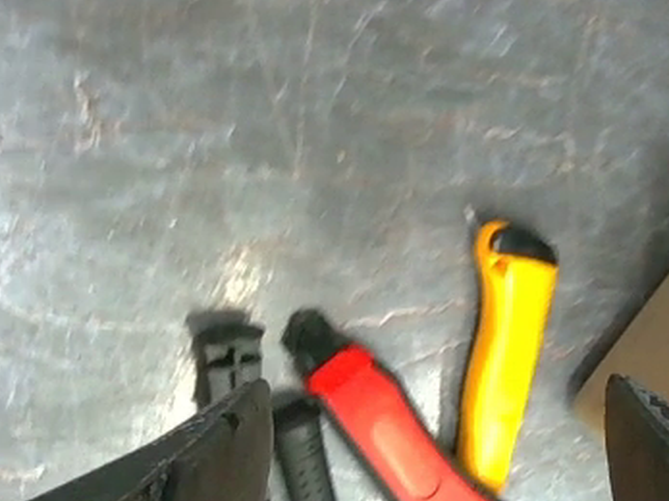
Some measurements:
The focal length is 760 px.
[request] Estimate the distance between the camera and the point at (486, 18). Give it in inches. A rough figure will do. Leave out the unit.
[reply] 12
[request] The point at (357, 330) — depth? Give it in inches. A rough figure will do. Leave out the unit.
[reply] 12
[request] How far does the point at (295, 421) sit from the point at (309, 471)? Give it in inches. A rough figure will do. Leave out the unit.
[reply] 1
[request] Depth of the point at (521, 47) from the viewer? Give it in inches. A rough figure will do. Leave out the unit.
[reply] 12
